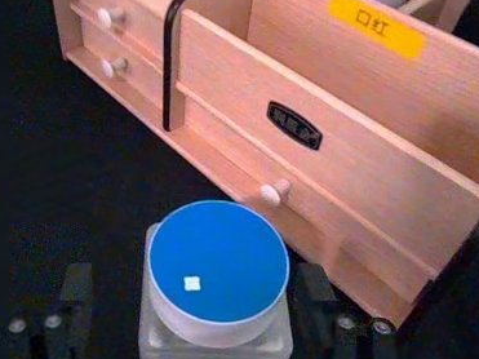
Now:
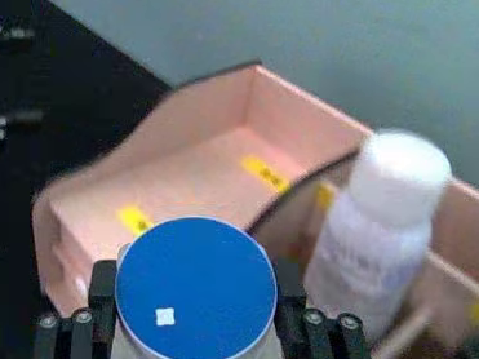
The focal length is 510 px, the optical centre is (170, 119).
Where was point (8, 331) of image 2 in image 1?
[37, 89]
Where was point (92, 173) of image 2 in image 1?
out of view
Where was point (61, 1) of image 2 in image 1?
out of view
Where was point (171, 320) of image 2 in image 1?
moved
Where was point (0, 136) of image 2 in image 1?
out of view
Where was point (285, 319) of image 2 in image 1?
on the gripper
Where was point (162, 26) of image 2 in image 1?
out of view
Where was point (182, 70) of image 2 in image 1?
out of view
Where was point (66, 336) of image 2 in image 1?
on the gripper
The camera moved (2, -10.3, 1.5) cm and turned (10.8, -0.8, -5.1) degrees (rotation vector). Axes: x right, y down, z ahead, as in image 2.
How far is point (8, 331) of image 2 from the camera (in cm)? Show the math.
In image 1: (37, 89)
Lens distortion: small
With the camera's turn undone = (37, 89) rotated by (-10.8, 0.8, 5.1) degrees = (43, 174)
Parallax in y = 174 - 331 = -157 px
Pixels from centre = 174 - 119 = 55 px
Depth = (focal length * move down - pixels from centre * move ahead) / parallax = (510 * (-10.3) - 55 * 1.5) / (-157) = (-5253 - 82.5) / (-157) = -5335.5 / (-157) = 34.0 cm
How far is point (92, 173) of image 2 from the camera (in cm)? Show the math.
In image 1: out of view, so can't triangulate
Depth ~ 33.2 cm
